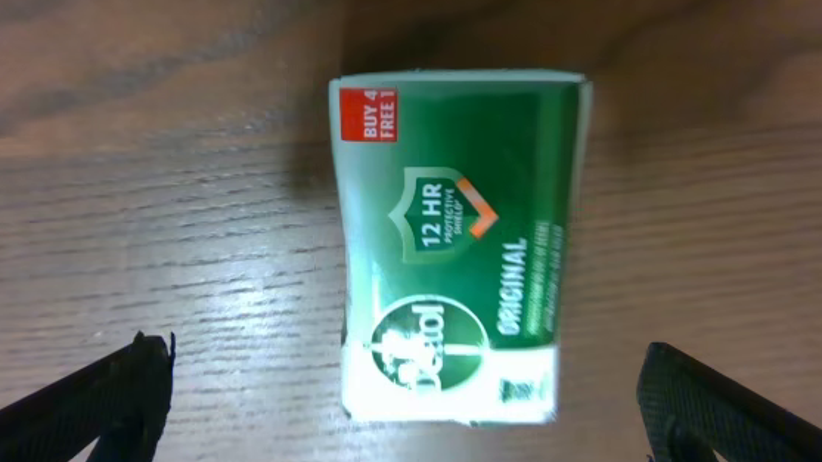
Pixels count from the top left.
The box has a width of 4.9cm.
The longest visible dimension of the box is 8.5cm.
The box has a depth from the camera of 10.0cm.
